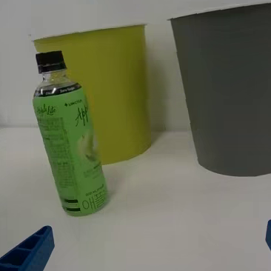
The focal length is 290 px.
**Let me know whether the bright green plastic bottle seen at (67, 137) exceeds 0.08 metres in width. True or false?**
false

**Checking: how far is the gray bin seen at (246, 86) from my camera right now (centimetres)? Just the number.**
37.1

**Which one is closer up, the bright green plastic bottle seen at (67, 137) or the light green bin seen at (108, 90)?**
bright green plastic bottle

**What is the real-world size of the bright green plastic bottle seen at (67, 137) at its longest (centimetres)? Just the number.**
20.5

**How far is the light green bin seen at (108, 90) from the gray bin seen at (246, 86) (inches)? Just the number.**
8.7

